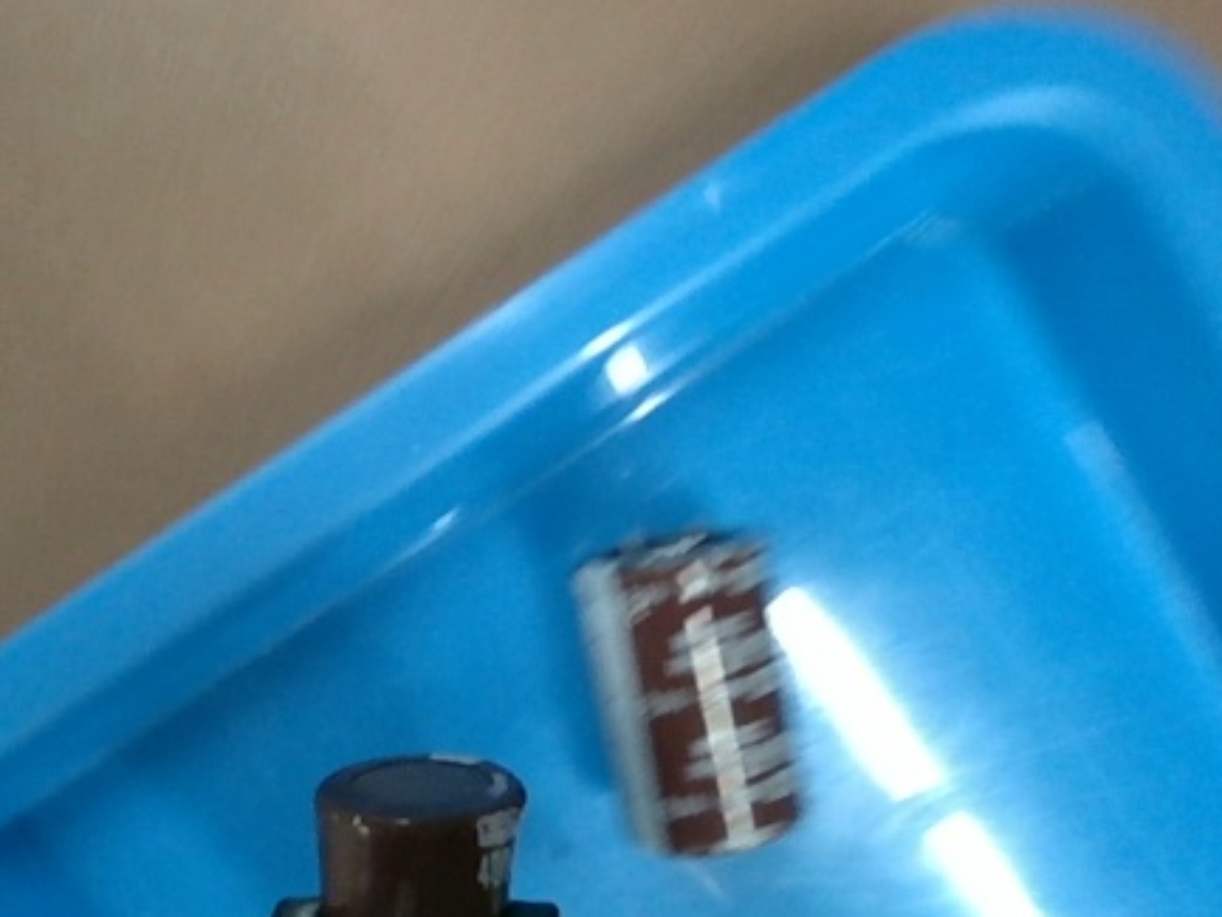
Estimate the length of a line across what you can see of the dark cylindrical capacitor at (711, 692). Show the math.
Actual size ≈ 2.7 cm
Endpoints: (606, 713), (783, 678)
Size in the image = √((783 - 606)² + (713 - 678)²) = 180 px
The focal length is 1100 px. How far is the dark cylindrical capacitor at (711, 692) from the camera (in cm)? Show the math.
Distance = focal length · actual size / size in the image = 1100 · 2.7 / 180 = 16.5 cm
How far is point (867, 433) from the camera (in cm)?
18.3
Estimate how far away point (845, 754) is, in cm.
19.1
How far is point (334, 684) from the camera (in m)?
0.189
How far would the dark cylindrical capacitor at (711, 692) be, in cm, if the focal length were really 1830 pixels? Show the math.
Distance = focal length · actual size / size in the image = 1830 · 2.7 / 180 = 27.4 cm
